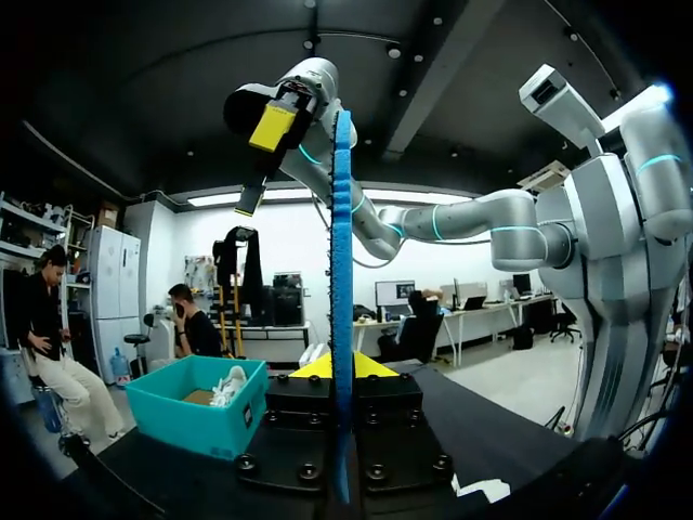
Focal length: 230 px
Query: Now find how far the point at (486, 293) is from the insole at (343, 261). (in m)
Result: Around 4.125 m.
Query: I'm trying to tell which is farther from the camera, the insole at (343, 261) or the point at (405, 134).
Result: My answer is the point at (405, 134).
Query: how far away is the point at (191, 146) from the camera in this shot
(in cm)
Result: Maybe 260.2 cm.
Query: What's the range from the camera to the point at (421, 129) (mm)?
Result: About 2708 mm from the camera.
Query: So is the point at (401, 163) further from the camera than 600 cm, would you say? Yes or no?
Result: No.
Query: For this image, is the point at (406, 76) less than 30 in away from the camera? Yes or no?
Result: No.
